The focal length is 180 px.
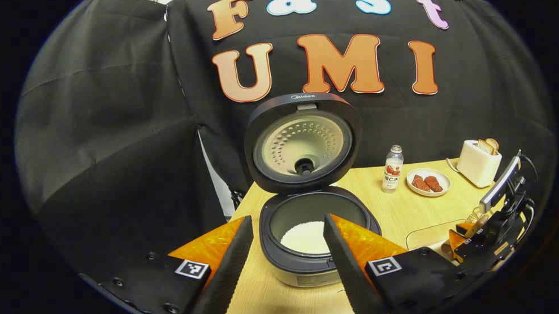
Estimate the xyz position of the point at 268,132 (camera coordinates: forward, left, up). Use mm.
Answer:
(310, 20, 47)

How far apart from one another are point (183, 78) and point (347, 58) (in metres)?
0.83

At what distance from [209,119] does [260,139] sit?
727mm

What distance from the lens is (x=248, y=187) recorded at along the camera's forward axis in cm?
117.0

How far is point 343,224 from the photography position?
12.2 centimetres

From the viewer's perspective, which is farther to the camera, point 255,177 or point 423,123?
point 423,123

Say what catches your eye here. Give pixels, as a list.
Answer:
- rice cooker (310, 258)

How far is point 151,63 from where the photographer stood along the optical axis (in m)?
0.61

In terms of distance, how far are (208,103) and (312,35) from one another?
0.65 metres

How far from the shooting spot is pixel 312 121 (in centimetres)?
30.2

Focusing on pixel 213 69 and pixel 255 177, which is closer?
pixel 255 177

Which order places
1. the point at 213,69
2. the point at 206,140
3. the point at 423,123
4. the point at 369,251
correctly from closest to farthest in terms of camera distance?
the point at 369,251 < the point at 423,123 < the point at 213,69 < the point at 206,140

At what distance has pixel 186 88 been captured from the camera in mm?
834

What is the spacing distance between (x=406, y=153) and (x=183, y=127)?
1.16 metres

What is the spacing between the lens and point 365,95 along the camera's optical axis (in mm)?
661

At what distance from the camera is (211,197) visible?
1134mm

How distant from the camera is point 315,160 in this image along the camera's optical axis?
388mm

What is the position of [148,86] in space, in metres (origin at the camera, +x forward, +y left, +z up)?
(0.632, 0.630, 0.370)
